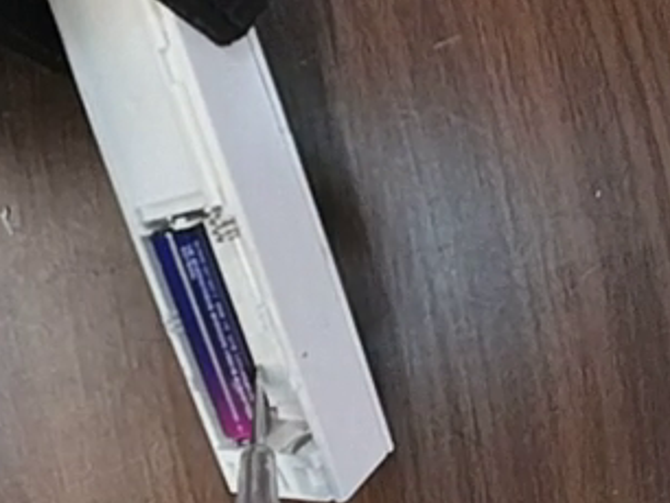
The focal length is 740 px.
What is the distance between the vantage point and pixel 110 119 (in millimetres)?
126

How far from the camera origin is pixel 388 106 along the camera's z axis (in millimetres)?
157

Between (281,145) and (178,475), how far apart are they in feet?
0.268

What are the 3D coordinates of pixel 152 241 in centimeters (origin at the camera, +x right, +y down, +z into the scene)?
(-3.3, -0.2, 13.3)

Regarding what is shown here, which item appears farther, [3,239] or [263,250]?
[3,239]

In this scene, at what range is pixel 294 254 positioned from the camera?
128 mm

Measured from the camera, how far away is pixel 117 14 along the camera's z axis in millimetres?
116

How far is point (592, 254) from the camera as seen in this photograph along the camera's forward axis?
16.5 centimetres

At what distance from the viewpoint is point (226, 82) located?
12.1 centimetres

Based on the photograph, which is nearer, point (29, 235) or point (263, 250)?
point (263, 250)

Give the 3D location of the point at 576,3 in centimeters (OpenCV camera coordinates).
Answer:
(5.6, -5.6, 15.8)

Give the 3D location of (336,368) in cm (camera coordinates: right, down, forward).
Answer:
(0.0, 2.1, 13.3)

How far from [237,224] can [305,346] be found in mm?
24

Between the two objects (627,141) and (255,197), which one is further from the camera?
(627,141)

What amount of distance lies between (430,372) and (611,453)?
0.053 m

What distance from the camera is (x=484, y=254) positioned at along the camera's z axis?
6.39 inches

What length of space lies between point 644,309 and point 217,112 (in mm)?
111

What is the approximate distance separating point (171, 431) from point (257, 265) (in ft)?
0.193

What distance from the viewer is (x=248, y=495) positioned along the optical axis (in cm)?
11.3

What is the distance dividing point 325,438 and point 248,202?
44 mm

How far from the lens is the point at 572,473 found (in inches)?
6.72
